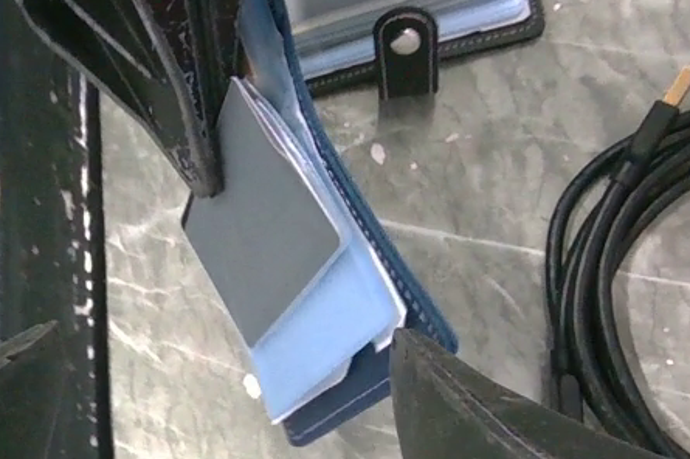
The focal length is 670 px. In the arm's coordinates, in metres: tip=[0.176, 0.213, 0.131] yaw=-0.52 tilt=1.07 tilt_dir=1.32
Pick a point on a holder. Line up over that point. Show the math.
Holder: at (338, 411)
Where the gripper would land: (298, 346)
Error right in the picture ≈ 0.004 m
Error up in the picture ≈ -0.019 m
Picture right, in the arm's axes = (cos(yaw), sin(yaw)) = (cos(-0.52), sin(-0.52)) = (0.868, -0.497)
Picture up, in the arm's axes = (-sin(yaw), cos(yaw)) = (0.497, 0.868)
Move = error right × picture right + error up × picture up = 0.004 × (0.868, -0.497) + (-0.019) × (0.497, 0.868) = (-0.006, -0.018) m
New position = tip + move = (0.176, 0.213) + (-0.006, -0.018) = (0.170, 0.195) m
Length of the move = √((-0.006)² + (-0.018)²) = 0.019 m
Already lined up (within 0.02 m)? 0.019 < 0.02, so yes
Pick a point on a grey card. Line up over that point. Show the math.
Grey card: at (262, 225)
Where the gripper would land: (298, 346)
Error right in the picture ≈ -0.006 m
Error up in the picture ≈ 0.033 m
Picture right, in the arm's axes = (cos(yaw), sin(yaw)) = (cos(-0.52), sin(-0.52)) = (0.868, -0.497)
Picture up, in the arm's axes = (-sin(yaw), cos(yaw)) = (0.497, 0.868)
Move = error right × picture right + error up × picture up = -0.006 × (0.868, -0.497) + 0.033 × (0.497, 0.868) = (0.011, 0.032) m
New position = tip + move = (0.176, 0.213) + (0.011, 0.032) = (0.187, 0.245) m
Length of the move = √(0.011² + 0.032²) = 0.034 m
Already lined up (within 0.02 m)? 0.034 ≥ 0.02, so no
